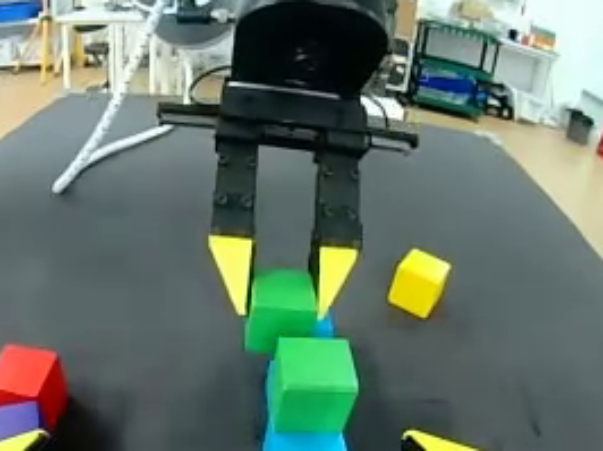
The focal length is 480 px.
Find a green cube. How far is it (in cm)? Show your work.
Pixel: (311, 372)
Edges: (312, 338), (312, 431)
Size in the image = 431 − 338 = 93 px
Actual size ≈ 3.9 cm
Depth = focal length × actual size / size in the image = 480 × 3.9 / 93 = 20.1 cm
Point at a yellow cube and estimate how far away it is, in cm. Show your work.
Pixel: (418, 286)
Edges: (409, 310), (428, 254)
Size in the image = √((428 − 409)² + (310 − 254)²) = 59 px
Actual size ≈ 4.0 cm
Depth = focal length × actual size / size in the image = 480 × 4.0 / 59 = 32.5 cm
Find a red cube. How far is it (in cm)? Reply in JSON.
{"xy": [26, 372], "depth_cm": 20.6}
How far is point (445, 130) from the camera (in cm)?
66.0
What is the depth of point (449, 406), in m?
0.245
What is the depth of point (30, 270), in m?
0.318
